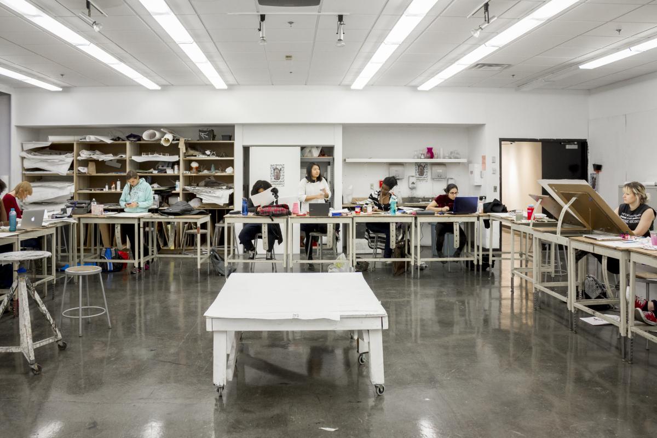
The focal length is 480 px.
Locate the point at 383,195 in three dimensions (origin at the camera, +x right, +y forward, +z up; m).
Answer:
(0.84, 7.24, 0.35)

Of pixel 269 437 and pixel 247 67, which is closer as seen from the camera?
pixel 269 437

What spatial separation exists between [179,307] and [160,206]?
4.30 m

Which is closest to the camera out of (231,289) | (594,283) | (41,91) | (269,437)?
(269,437)

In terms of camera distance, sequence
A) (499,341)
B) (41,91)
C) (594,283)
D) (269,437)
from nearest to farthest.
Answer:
(269,437) → (499,341) → (594,283) → (41,91)

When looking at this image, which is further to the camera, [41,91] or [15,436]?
[41,91]

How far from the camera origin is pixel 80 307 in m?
3.90

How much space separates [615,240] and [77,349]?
436cm

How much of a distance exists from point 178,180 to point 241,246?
1.81 metres

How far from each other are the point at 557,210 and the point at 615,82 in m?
4.97

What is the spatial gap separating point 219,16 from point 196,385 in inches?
149

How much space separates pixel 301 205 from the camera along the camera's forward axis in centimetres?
714

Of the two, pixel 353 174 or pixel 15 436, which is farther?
pixel 353 174

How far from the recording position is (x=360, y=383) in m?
3.03

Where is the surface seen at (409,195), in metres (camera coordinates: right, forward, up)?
(1.64, 9.60, 0.48)

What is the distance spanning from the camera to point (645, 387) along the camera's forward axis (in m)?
2.98

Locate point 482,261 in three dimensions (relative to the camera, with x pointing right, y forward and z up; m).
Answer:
(2.32, 7.18, -0.65)

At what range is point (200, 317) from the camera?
4551 millimetres

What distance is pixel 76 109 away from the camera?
8.66 metres

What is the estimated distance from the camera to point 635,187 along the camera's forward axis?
4.69 meters

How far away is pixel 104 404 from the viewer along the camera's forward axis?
2.75 metres

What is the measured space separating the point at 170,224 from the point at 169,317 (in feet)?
14.6

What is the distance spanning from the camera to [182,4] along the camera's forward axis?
184 inches
